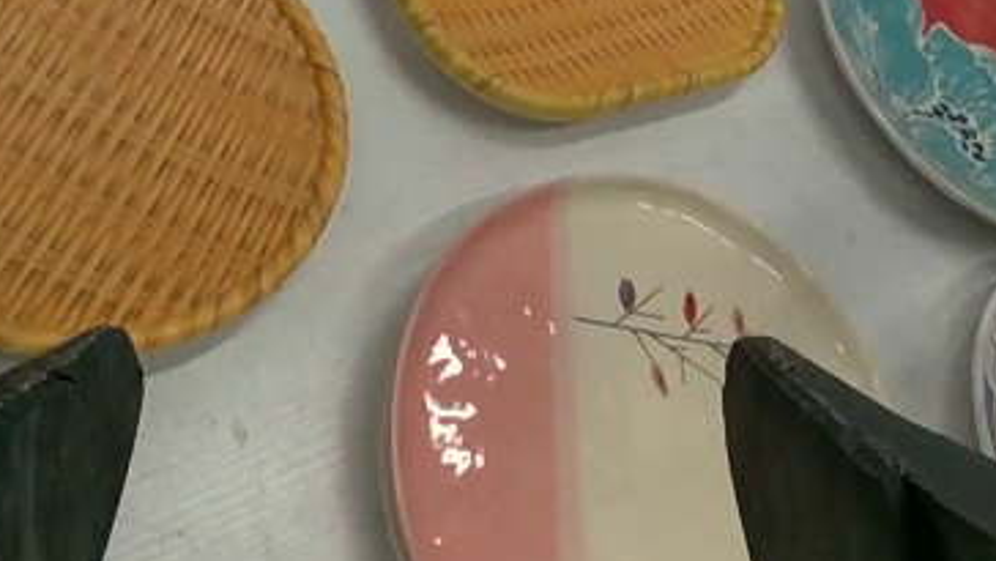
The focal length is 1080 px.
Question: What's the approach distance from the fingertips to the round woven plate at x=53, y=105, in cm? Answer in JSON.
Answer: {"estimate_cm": 17.6}

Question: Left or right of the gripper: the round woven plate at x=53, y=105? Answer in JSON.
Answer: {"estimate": "left"}

